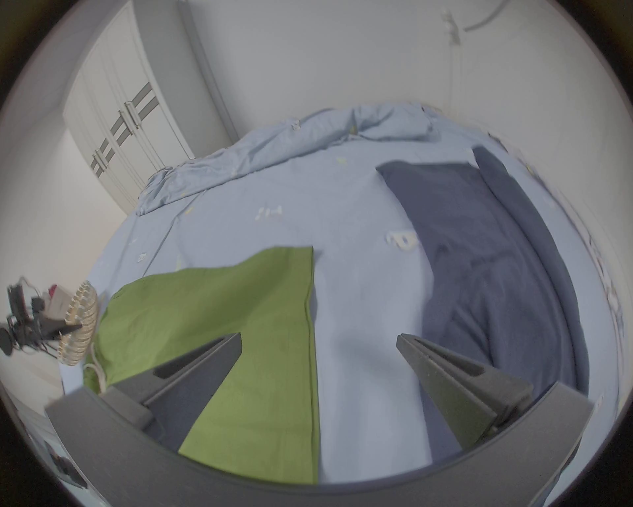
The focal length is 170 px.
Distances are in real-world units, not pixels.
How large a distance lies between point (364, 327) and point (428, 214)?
0.16 metres

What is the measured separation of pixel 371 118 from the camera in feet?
1.36

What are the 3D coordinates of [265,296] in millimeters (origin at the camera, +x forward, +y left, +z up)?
(182, 56, -47)

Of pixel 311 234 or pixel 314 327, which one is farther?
pixel 311 234

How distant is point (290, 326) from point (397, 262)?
0.13 metres

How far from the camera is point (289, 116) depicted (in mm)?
1089

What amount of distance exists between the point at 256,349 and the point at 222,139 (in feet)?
5.24

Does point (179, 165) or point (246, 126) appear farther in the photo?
point (246, 126)

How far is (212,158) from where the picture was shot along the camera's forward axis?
0.53 meters

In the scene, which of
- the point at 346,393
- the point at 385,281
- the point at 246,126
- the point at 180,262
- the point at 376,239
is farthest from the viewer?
the point at 246,126

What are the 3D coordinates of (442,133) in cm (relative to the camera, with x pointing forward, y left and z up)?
(40.3, -41.1, 38.9)

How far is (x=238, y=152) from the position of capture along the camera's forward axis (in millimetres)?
474

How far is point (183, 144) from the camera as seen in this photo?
0.82m

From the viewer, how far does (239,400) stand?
0.12 m

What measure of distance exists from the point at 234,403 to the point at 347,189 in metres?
0.33

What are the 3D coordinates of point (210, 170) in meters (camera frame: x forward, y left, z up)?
(0.496, 0.366, 0.289)

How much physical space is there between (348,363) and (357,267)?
0.327ft

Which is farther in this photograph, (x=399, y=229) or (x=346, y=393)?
(x=399, y=229)

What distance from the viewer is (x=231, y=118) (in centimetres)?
110.0

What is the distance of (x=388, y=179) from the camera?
0.26 metres

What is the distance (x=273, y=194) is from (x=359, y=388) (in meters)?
0.34

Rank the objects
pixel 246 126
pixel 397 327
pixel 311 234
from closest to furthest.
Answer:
pixel 397 327
pixel 311 234
pixel 246 126

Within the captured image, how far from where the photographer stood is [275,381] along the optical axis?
0.12m
